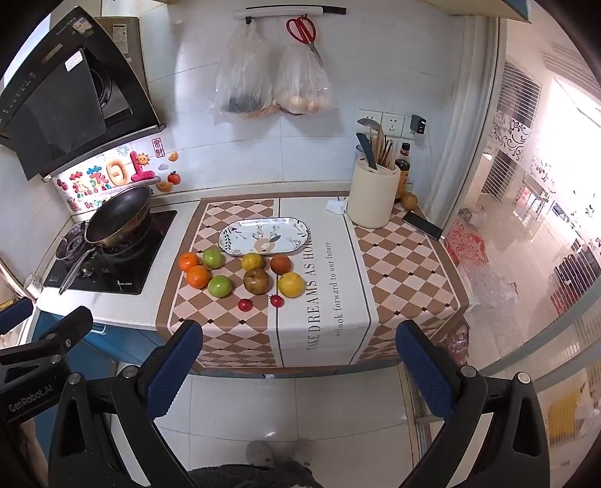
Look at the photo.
<question>When passing the wok over to the dark red fruit at x=245, y=304, does the object travel rightward in the photo?</question>
<answer>yes</answer>
<question>Which side, left or right, should the arm veer to avoid clipping the wok?</question>
<answer>right</answer>
